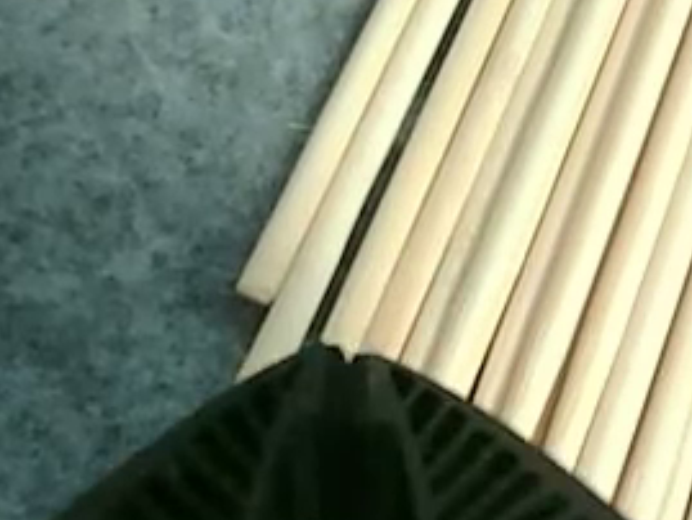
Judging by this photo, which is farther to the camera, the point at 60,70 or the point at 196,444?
the point at 60,70

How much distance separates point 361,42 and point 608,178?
44 millimetres

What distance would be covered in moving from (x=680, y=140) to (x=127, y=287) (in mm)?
88

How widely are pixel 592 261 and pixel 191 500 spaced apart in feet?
0.282

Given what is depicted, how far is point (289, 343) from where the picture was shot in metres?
0.166

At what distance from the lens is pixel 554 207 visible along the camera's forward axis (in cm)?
17.6

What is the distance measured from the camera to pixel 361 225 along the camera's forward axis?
0.575 feet

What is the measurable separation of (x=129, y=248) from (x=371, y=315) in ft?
0.120

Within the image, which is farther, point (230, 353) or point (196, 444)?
point (230, 353)

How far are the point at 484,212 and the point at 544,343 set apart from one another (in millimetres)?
22

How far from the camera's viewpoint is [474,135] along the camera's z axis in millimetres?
177

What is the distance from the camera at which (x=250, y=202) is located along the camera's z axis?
176 mm

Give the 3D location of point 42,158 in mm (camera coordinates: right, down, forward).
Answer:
(-45, -15, 174)

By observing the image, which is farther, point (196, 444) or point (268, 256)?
point (268, 256)

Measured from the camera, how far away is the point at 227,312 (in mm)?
171

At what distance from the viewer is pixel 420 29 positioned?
182 millimetres

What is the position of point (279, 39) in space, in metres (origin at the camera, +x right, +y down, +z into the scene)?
(-0.011, -0.035, 0.185)

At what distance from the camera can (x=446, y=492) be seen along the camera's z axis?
0.350 feet

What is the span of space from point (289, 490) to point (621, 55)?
0.336ft

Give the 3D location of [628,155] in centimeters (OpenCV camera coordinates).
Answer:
(4.4, -1.6, 17.8)

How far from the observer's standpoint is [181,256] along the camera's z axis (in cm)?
17.2
